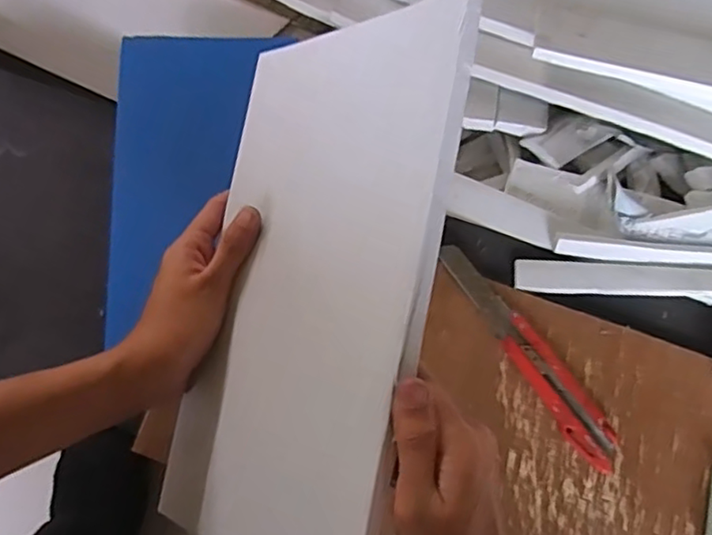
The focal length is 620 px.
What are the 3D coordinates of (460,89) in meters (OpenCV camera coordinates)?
(0.046, -0.078, 0.283)

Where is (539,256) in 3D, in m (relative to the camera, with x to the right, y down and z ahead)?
(0.152, -0.009, 0.526)

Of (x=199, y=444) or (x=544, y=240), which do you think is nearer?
(x=199, y=444)

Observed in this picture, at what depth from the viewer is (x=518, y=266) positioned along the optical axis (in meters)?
0.527

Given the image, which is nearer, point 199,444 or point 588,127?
point 199,444

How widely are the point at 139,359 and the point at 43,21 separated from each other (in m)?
0.461

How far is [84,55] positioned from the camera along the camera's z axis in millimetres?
601

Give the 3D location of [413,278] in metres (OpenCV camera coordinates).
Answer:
(0.025, 0.005, 0.270)

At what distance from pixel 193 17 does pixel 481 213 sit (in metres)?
0.355

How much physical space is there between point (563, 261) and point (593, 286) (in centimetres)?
3.1

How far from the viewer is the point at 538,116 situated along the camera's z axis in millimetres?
582

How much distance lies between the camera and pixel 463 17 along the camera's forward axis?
0.286 m

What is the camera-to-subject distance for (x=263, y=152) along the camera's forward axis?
36.6cm

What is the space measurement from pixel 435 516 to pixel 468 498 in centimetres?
1.6

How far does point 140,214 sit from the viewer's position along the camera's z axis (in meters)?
0.507

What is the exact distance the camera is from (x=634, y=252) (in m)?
0.516

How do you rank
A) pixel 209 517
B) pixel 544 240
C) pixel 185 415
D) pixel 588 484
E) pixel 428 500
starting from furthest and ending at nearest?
pixel 544 240 > pixel 588 484 > pixel 185 415 > pixel 209 517 > pixel 428 500

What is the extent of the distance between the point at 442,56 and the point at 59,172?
38.2 cm

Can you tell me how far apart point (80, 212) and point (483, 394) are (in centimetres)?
37.0

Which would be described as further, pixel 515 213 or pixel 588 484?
pixel 515 213

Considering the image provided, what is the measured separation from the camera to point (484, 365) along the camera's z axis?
19.59 inches

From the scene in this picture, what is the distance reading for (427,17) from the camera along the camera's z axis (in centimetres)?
30.1

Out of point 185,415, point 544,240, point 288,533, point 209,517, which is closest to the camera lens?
point 288,533
